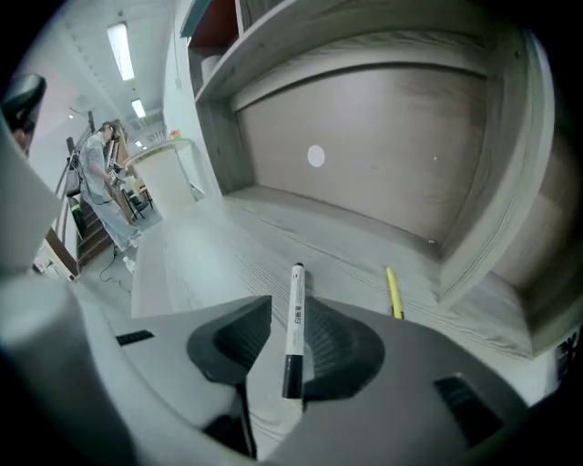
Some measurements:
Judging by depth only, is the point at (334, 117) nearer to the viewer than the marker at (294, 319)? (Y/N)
N
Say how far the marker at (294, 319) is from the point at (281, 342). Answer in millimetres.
About 28 mm, straight-line.
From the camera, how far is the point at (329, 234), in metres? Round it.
Approximately 0.24 m.
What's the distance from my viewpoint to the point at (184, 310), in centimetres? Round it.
The camera is 14 cm from the point at (184, 310).
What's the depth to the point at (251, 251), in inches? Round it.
The point at (251, 251) sits about 9 in away.
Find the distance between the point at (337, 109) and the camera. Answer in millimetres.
The point at (337, 109) sits about 192 mm away.
